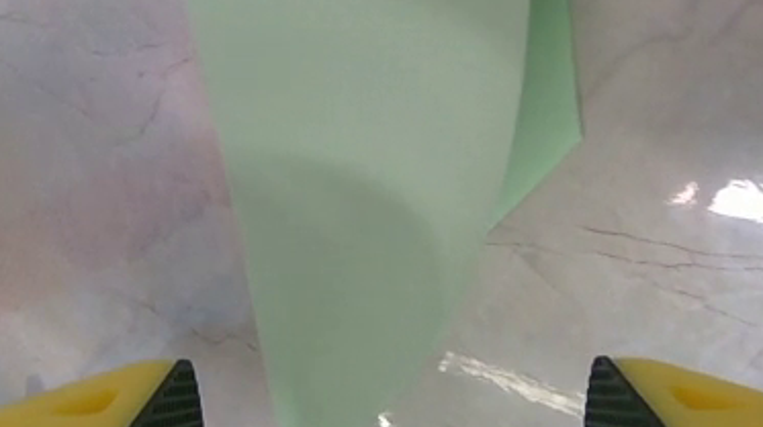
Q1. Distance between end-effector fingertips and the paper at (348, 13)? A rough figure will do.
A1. Close to 8 cm.

